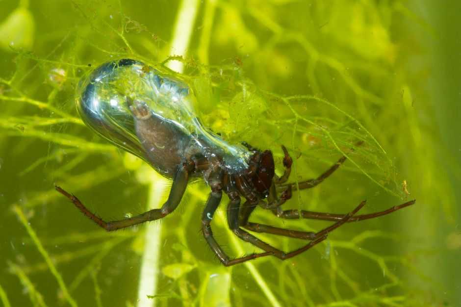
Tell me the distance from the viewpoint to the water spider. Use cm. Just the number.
5.6
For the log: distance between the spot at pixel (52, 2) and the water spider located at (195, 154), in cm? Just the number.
2.1
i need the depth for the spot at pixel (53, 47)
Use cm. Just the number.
6.4
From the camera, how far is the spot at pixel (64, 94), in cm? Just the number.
6.3
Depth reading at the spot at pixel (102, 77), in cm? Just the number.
5.4
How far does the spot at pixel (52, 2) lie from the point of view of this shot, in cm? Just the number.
6.4
